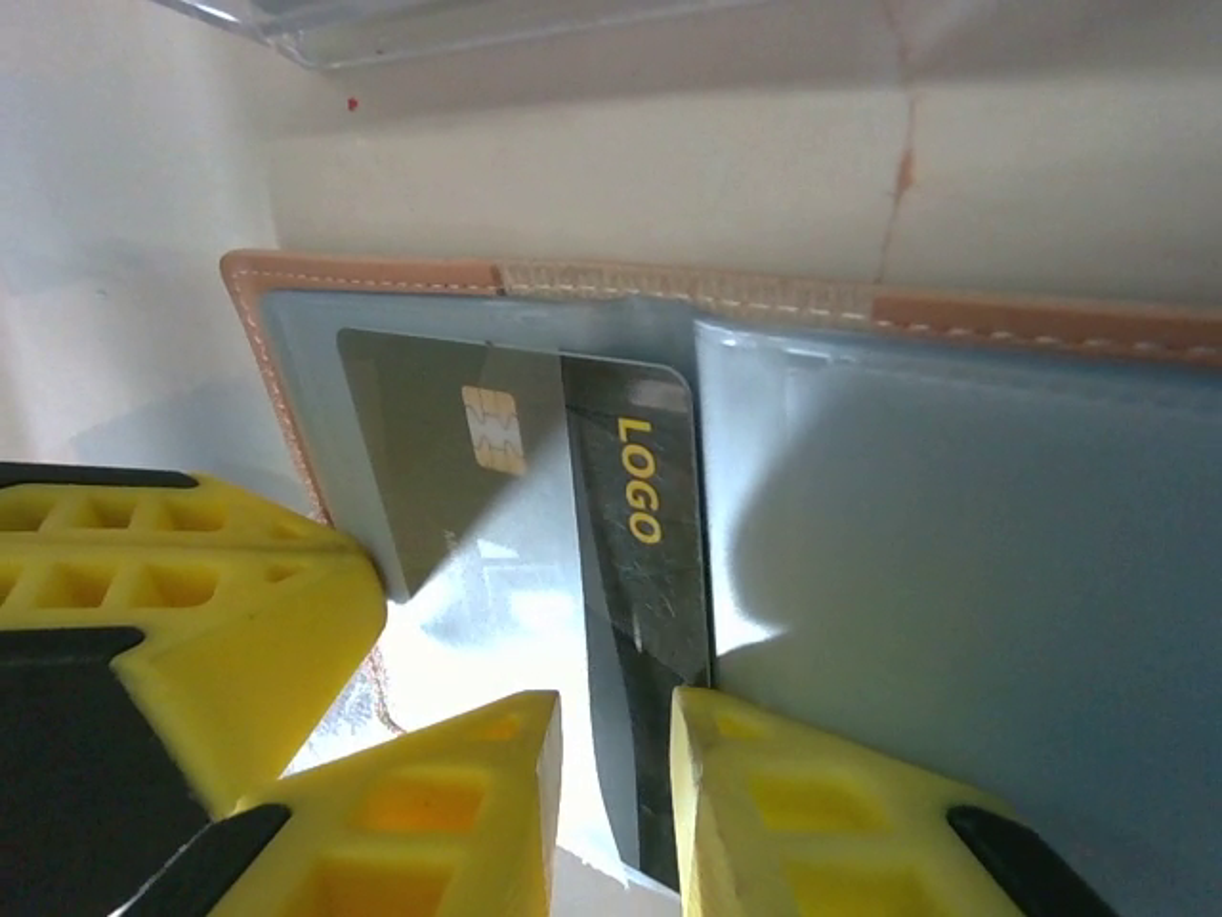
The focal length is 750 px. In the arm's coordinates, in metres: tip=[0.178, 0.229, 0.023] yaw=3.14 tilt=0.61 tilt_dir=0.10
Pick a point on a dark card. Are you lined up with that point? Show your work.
Dark card: pixel (640, 631)
Going straight down, the gripper lands at: (639, 702)
Error right in the picture ≈ 0.000 m
Error up in the picture ≈ 0.012 m
Picture right, in the arm's axes = (cos(yaw), sin(yaw)) = (cos(3.14), sin(3.14)) = (-1.000, 0.002)
Picture up, in the arm's axes = (-sin(yaw), cos(yaw)) = (-0.002, -1.000)
Move = error right * picture right + error up * picture up = 0.000 * (-1.000, 0.002) + 0.012 * (-0.002, -1.000) = (0.000, -0.012) m
Target = tip + move = (0.178, 0.229) + (0.000, -0.012) = (0.178, 0.217) m
Length of the move = sqrt(0.000^2 + (-0.012)^2) = 0.012 m
Lined up (within 0.02 m)? 0.012 < 0.02, so yes
